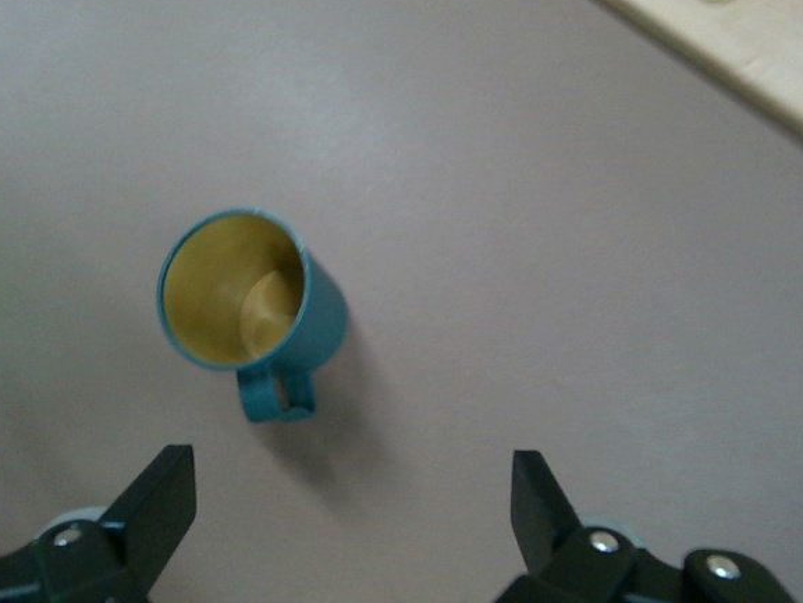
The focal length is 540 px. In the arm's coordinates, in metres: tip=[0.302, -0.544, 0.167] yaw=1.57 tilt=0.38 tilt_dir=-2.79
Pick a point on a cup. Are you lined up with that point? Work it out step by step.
Cup: at (249, 307)
Where the gripper would land: (412, 451)
Offset right in the picture ≈ -0.107 m
Offset up in the picture ≈ 0.093 m
Picture right, in the arm's axes = (cos(yaw), sin(yaw)) = (cos(1.57), sin(1.57)) = (0.001, 1.000)
Picture up, in the arm's axes = (-sin(yaw), cos(yaw)) = (-1.000, 0.001)
Move = offset right × picture right + offset up × picture up = -0.107 × (0.001, 1.000) + 0.093 × (-1.000, 0.001) = (-0.093, -0.107) m
New position = tip + move = (0.302, -0.544) + (-0.093, -0.107) = (0.209, -0.651) m
Length of the move = √((-0.093)² + (-0.107)²) = 0.142 m
Lined up (within 0.02 m)? 0.142 ≥ 0.02, so no
